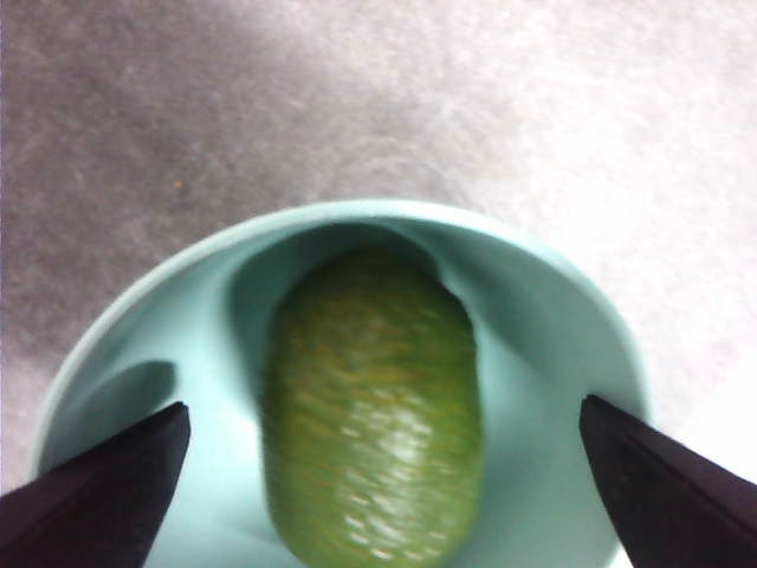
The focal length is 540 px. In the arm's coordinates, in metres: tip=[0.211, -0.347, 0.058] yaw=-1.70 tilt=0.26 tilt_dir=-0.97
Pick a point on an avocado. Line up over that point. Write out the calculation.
Avocado: at (373, 401)
Where the gripper would land: (391, 413)
Gap right in the picture ≈ -0.005 m
Gap up in the picture ≈ 0.007 m
Picture right, in the arm's axes = (cos(yaw), sin(yaw)) = (cos(-1.70), sin(-1.70)) = (-0.129, -0.992)
Picture up, in the arm's axes = (-sin(yaw), cos(yaw)) = (0.992, -0.129)
Move = gap right · picture right + gap up · picture up = -0.005 · (-0.129, -0.992) + 0.007 · (0.992, -0.129) = (0.008, 0.004) m
New position = tip + move = (0.211, -0.347) + (0.008, 0.004) = (0.219, -0.343) m
Length of the move = √(0.008² + 0.004²) = 0.009 m
Lined up before moving (within 0.02 m)? 0.009 < 0.02, so yes
